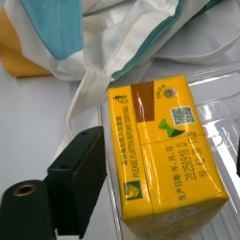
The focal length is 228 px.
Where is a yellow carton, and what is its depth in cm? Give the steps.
Position in the image: (165, 156)
Opposite edges: (117, 168), (210, 149)
Size in pixels = sqrt((210 - 117)**2 + (168 - 149)**2) = 95 px
True size ~ 3.8 cm
Distance = focal length * true size / size in pixels = 228 * 3.8 / 95 = 9.1 cm
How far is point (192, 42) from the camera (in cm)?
31.0
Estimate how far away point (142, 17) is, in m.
0.224
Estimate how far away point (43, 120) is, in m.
0.247
